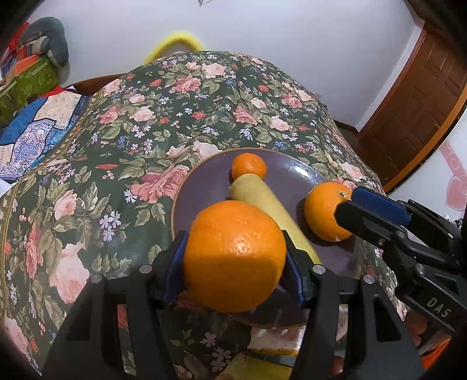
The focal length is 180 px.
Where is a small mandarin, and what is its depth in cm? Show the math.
Location: (248, 165)
Opposite edges: (231, 166), (266, 166)
Apparent size = 266 − 231 = 35 px
Physical size ≈ 3.5 cm
Distance from the camera = focal length × physical size ÷ apparent size = 180 × 3.5 ÷ 35 = 18.0 cm
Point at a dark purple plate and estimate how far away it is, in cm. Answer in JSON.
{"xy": [204, 187], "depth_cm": 16.7}
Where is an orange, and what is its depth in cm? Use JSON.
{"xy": [324, 212], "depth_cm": 14.5}
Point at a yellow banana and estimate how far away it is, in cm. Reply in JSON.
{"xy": [262, 196], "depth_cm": 14.3}
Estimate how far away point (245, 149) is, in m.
0.21
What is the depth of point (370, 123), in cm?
155.6
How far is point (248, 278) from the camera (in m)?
0.07
